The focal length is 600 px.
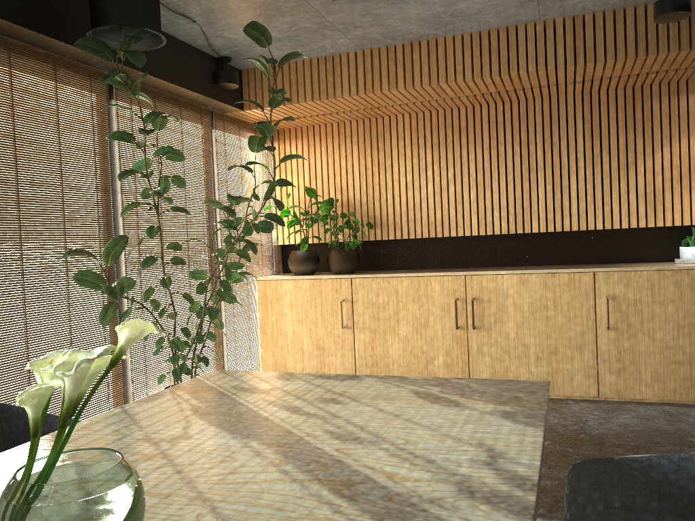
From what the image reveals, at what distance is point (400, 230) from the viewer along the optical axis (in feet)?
22.9

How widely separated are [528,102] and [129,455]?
566 cm

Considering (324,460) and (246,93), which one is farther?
(246,93)

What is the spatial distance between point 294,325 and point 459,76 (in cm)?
320

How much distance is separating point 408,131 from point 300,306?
2.36 metres

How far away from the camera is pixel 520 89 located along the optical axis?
603 cm

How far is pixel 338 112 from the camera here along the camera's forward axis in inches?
264

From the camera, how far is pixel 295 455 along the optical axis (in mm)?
1968

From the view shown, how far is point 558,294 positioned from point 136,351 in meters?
3.93

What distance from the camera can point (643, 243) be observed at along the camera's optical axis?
20.7ft

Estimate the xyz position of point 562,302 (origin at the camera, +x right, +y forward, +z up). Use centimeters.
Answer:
(209, 583, -41)

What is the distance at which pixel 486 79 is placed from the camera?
5534mm

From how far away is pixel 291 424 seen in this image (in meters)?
2.31

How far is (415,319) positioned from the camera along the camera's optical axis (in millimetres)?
6340

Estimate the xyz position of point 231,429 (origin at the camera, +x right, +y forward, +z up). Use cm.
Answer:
(-44, 228, -64)

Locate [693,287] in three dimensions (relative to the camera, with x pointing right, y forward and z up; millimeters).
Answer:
(3127, 5442, -249)

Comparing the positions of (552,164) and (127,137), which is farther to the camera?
(552,164)

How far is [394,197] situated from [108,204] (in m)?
3.31

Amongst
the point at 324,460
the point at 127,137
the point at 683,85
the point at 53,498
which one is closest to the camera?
the point at 53,498

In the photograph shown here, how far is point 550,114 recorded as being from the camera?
6.55 meters

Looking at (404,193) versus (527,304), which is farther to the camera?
(404,193)

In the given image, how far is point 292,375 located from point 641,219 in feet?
14.8

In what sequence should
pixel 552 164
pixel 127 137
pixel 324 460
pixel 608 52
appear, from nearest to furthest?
pixel 324 460
pixel 127 137
pixel 608 52
pixel 552 164
